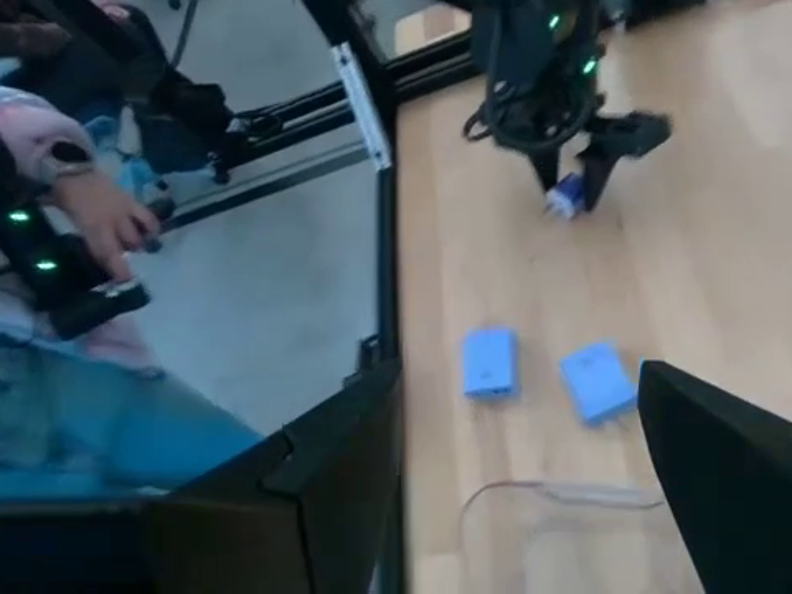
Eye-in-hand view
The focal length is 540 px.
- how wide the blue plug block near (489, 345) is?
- 4.7 cm
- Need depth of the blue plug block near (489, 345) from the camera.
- 47.1 cm
